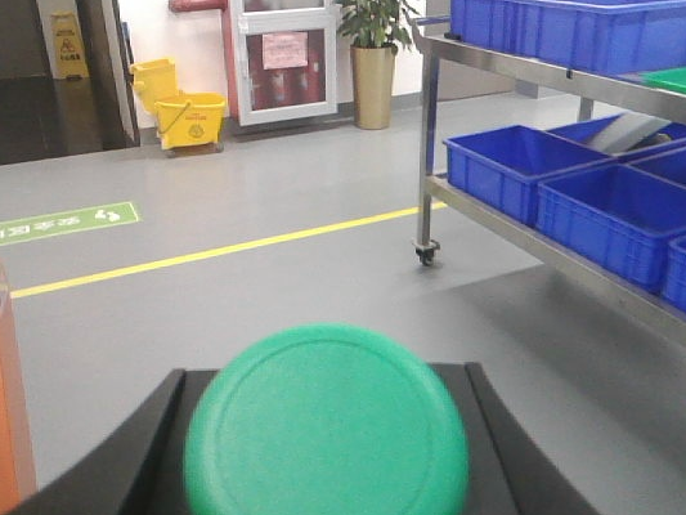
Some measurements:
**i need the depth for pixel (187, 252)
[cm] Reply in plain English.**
The camera sees pixel (187, 252) at a depth of 264.9 centimeters.

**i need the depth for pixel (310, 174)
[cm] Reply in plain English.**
The camera sees pixel (310, 174) at a depth of 348.5 centimeters.

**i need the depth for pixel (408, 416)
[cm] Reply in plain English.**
The camera sees pixel (408, 416) at a depth of 8.4 centimeters.

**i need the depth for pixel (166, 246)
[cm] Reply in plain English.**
The camera sees pixel (166, 246) at a depth of 270.4 centimeters.

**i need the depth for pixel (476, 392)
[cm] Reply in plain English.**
The camera sees pixel (476, 392) at a depth of 10.4 centimeters.

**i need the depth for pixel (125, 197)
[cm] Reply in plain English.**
The camera sees pixel (125, 197) at a depth of 321.7 centimeters.

